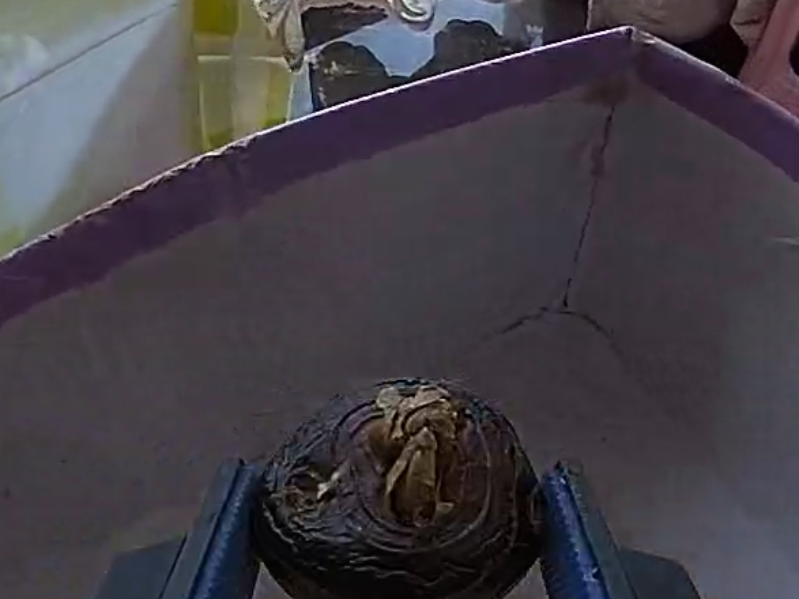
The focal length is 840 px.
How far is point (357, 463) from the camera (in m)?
0.114
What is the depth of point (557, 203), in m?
0.234
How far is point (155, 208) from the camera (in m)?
0.169
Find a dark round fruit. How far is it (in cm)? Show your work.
Pixel: (395, 520)
Edges: (275, 579), (524, 450)
Size in pixels = sqrt((524 - 275)^2 + (579 - 450)^2) = 280 px
Real size: about 3.9 cm
Depth = focal length * real size / size in pixels = 840 * 3.9 / 280 = 11.7 cm
